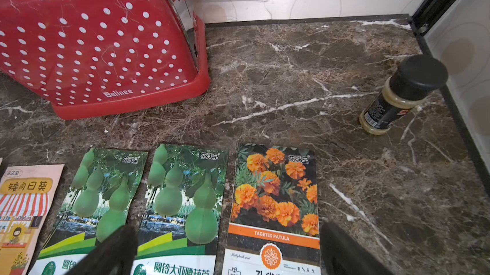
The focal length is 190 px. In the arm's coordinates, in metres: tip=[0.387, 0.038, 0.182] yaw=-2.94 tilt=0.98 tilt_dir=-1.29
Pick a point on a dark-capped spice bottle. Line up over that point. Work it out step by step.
Dark-capped spice bottle: pixel (421, 75)
Spot straight below the gripper: (243, 238)
Error right in the picture ≈ 0.185 m
Error up in the picture ≈ 0.133 m
Picture right, in the arm's axes = (cos(yaw), sin(yaw)) = (cos(-2.94), sin(-2.94)) = (-0.980, -0.200)
Picture up, in the arm's axes = (-sin(yaw), cos(yaw)) = (0.200, -0.980)
Move = error right × picture right + error up × picture up = 0.185 × (-0.980, -0.200) + 0.133 × (0.200, -0.980) = (-0.155, -0.167) m
Goal = tip + move = (0.387, 0.038) + (-0.155, -0.167) = (0.232, -0.129) m
Length of the move = √((-0.155)² + (-0.167)²) = 0.228 m
Lined up to begin with (within 0.02 m)? 0.228 ≥ 0.02, so no
